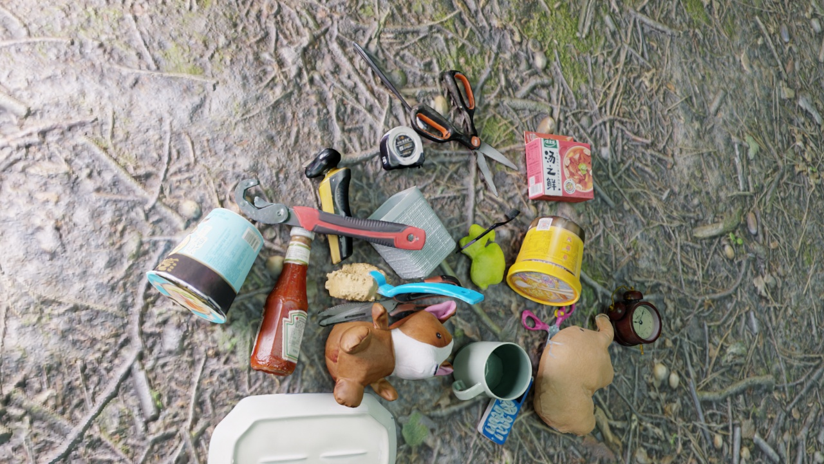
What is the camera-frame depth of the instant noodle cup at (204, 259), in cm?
75.9
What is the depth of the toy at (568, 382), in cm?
98.5
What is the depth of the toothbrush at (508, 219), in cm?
95.8
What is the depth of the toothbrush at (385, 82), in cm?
94.7
